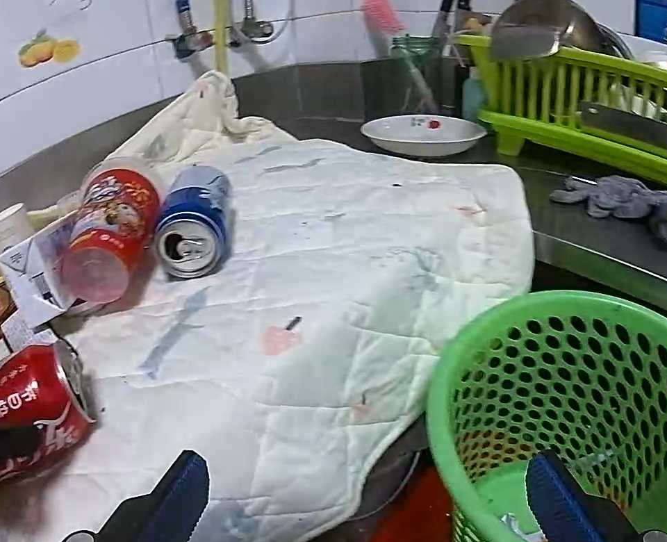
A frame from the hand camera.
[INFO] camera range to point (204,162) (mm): 645
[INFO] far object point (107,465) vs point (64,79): point (64,79)
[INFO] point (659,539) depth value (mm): 53
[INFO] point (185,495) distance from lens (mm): 90
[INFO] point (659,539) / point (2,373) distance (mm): 282
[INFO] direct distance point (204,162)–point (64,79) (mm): 282
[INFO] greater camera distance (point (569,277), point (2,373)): point (569,277)
